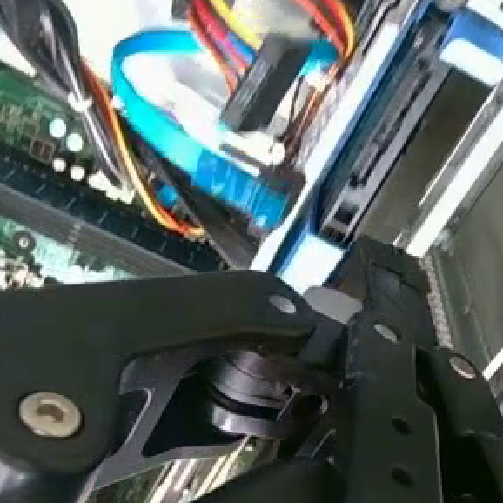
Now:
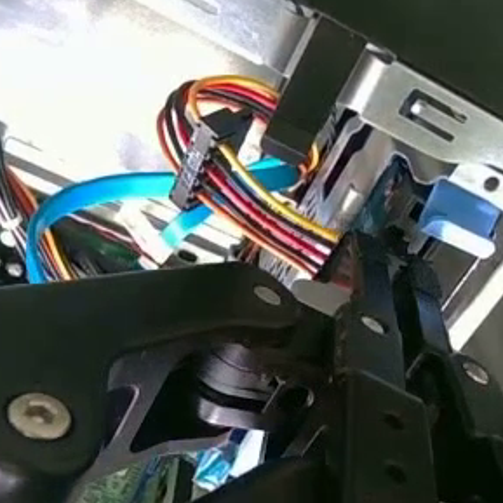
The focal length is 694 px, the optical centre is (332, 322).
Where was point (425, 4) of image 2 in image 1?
out of view
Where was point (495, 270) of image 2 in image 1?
out of view
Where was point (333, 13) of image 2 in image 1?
out of view
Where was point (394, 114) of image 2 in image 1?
out of view
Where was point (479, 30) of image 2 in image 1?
out of view
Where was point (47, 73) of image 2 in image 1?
out of view
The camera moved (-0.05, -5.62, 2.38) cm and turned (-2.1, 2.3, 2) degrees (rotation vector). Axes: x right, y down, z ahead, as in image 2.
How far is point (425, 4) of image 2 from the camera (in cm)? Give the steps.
Same point in image 1: out of view, so can't triangulate
Estimated depth ≈ 10.8 cm
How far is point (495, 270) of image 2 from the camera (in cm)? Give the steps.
Same point in image 1: out of view, so can't triangulate
Estimated depth ≈ 16.0 cm
